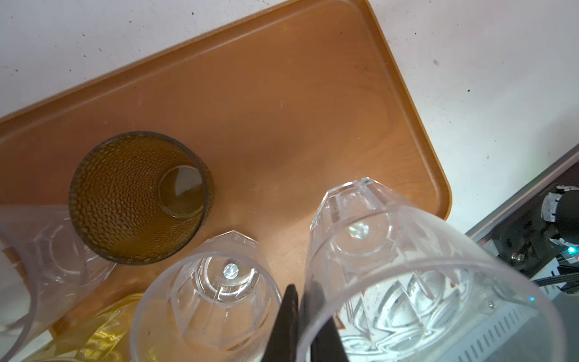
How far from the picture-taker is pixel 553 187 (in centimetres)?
26.5

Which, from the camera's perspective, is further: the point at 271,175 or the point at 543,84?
the point at 543,84

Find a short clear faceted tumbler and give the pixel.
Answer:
(397, 269)

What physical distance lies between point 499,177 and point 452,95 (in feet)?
0.371

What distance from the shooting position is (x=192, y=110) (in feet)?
0.715

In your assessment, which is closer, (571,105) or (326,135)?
(326,135)

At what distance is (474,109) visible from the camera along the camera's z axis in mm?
262

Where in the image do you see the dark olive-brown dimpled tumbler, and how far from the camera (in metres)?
(134,200), 0.182 metres

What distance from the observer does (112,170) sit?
0.154 metres

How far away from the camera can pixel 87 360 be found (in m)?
0.130

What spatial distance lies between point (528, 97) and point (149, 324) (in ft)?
1.474

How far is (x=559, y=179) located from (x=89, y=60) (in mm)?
547

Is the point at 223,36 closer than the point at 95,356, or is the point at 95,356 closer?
the point at 95,356

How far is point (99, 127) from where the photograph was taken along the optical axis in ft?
0.683

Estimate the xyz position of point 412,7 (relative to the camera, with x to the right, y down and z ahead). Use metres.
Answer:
(0.146, -0.191, 0.250)

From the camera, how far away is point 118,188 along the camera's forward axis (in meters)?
0.166

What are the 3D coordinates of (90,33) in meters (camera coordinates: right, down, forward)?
(-0.178, -0.124, 0.210)

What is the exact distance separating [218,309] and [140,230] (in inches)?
4.00

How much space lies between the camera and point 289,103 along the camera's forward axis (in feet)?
0.754
